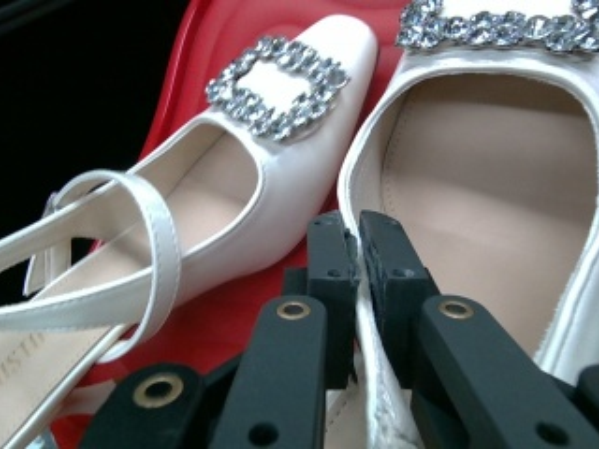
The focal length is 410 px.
Estimate how far from the lens point x=313, y=214 is. -> about 17 cm
Estimate the camera's range to point x=285, y=152. -> about 15 cm
If I'm looking through this camera, how far away is point x=394, y=311? -> about 8 cm
How far from point x=285, y=152 is point x=394, y=311? -> about 8 cm
